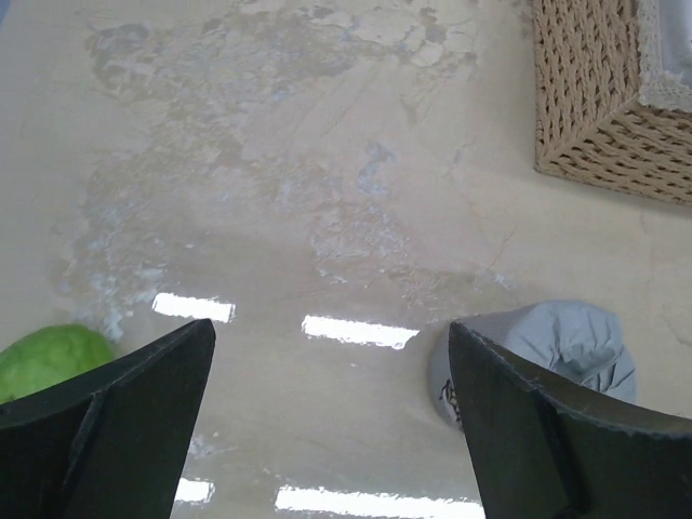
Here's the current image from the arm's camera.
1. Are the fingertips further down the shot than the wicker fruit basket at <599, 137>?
Yes.
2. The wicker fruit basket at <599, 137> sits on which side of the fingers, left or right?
Right, I think.
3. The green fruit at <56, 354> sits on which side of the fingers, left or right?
Left, I think.
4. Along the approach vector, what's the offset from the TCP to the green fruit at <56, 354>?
The green fruit at <56, 354>: 5.0 centimeters.
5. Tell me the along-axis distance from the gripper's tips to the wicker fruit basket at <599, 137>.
24.9 centimeters or so.
